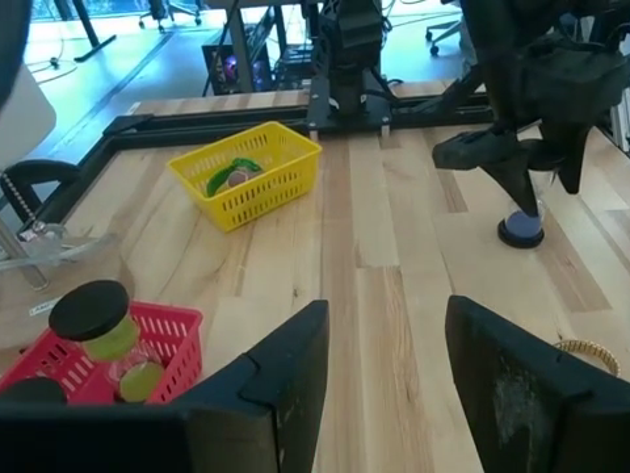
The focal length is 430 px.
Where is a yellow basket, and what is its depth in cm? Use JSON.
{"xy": [295, 162], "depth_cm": 48.1}
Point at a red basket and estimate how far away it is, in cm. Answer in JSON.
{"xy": [54, 359], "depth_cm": 31.4}
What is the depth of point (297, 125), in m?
0.645
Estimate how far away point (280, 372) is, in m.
0.067
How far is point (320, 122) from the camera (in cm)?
63.0
